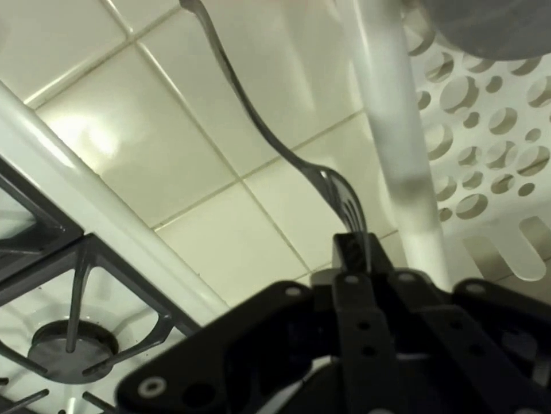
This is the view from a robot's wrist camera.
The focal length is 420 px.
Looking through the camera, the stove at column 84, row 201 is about 32 cm away.
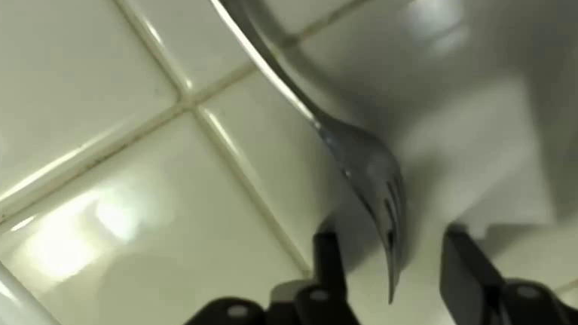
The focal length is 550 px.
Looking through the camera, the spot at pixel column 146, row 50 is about 16 cm away.
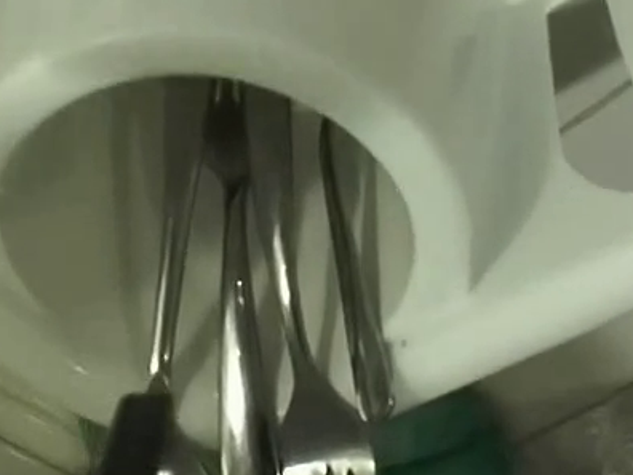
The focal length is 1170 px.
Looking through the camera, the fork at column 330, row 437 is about 29 cm away.
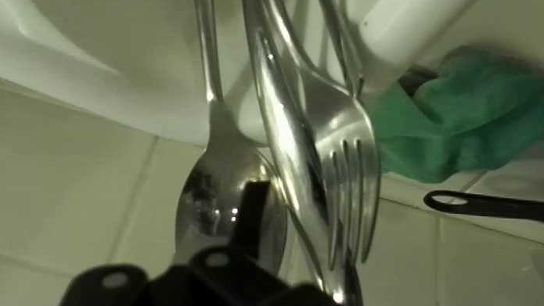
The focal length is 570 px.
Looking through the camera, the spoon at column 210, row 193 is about 19 cm away.
